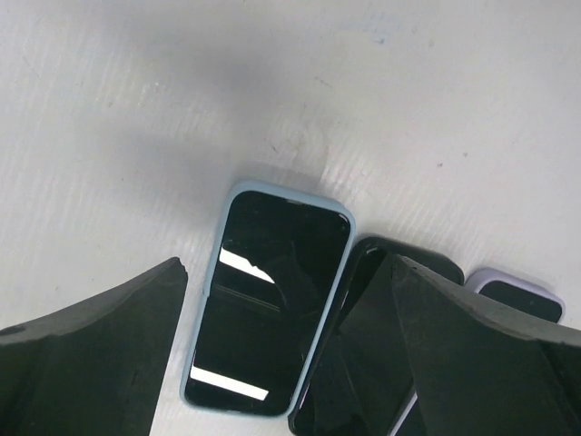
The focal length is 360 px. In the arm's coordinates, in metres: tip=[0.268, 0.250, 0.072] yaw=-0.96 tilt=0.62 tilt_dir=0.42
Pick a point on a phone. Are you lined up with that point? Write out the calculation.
Phone: pixel (283, 241)
Where the gripper would land if lowered vertically: (277, 229)
Offset right in the image ≈ 0.003 m
Offset up in the image ≈ -0.007 m
Image right, in the arm's axes = (cos(yaw), sin(yaw)) = (cos(-0.96), sin(-0.96)) = (0.574, -0.819)
Image up, in the arm's axes = (-sin(yaw), cos(yaw)) = (0.819, 0.574)
Move = offset right × image right + offset up × image up = 0.003 × (0.574, -0.819) + (-0.007) × (0.819, 0.574) = (-0.004, -0.006) m
Goal = tip + move = (0.268, 0.250) + (-0.004, -0.006) = (0.264, 0.244) m
Distance to move = √((-0.004)² + (-0.006)²) = 0.007 m
Lined up (within 0.02 m)? 0.007 < 0.02, so yes
